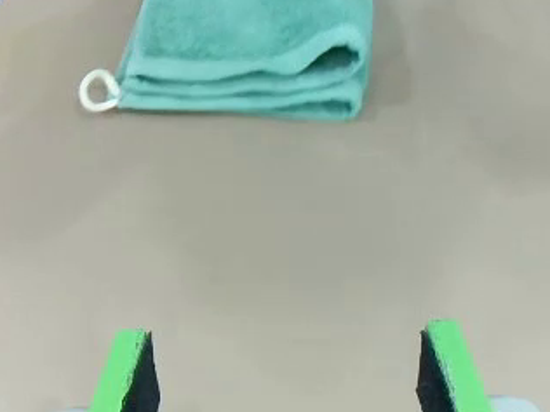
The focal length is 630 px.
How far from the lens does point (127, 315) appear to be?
35.2cm

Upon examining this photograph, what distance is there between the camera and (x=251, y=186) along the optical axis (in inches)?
15.33

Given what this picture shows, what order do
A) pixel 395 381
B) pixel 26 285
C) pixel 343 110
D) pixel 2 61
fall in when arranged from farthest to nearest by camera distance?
pixel 2 61
pixel 343 110
pixel 26 285
pixel 395 381

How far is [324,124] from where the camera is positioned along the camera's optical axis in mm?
411

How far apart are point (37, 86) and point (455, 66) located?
30.4 centimetres

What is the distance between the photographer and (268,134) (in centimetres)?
40.8

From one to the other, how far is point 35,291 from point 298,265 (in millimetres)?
159

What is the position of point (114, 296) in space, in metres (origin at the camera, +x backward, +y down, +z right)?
(-0.358, 0.053, -0.094)

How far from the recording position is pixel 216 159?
40.0 centimetres

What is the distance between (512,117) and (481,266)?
11.6 cm

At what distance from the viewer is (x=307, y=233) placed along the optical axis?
37.4 cm

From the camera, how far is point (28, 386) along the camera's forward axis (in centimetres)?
33.3

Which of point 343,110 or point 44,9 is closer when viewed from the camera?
point 343,110

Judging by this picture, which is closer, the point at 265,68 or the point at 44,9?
the point at 265,68

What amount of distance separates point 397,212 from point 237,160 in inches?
4.15

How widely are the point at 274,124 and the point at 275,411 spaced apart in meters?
0.185

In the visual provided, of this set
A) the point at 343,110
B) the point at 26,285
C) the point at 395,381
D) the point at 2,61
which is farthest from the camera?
the point at 2,61

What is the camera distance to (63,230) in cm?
38.0

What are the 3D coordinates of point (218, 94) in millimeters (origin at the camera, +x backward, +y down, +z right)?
(-416, -74, -38)

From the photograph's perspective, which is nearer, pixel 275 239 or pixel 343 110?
pixel 275 239

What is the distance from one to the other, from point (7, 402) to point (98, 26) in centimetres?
28.4

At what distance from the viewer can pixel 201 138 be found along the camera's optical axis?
0.409 metres

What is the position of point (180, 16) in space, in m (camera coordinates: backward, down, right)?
(-0.444, -0.138, -0.070)
